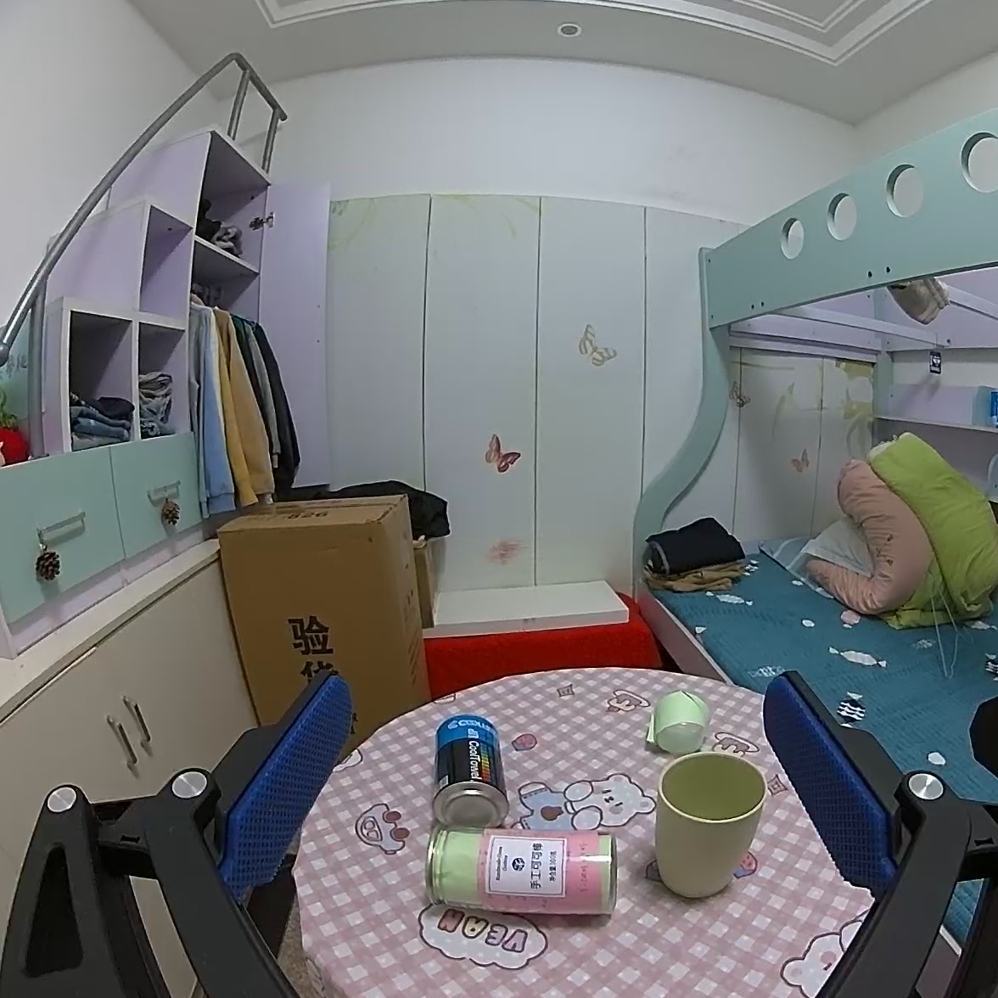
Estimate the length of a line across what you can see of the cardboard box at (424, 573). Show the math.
Real size ~ 28.2 cm
Endpoints: (423, 538), (427, 628)
Size in pixels = sqrt((427 - 423)**2 + (628 - 538)**2) = 90 px
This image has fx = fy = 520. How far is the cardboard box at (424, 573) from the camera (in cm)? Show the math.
Distance from the camera = focal length * real size / size in pixels = 520 * 28.2 / 90 = 162.9 cm
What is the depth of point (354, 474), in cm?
176.3
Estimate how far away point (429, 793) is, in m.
0.458
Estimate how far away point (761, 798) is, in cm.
30.8
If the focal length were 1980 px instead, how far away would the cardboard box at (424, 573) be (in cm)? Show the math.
Distance from the camera = focal length * real size / size in pixels = 1980 * 28.2 / 90 = 620.4 cm
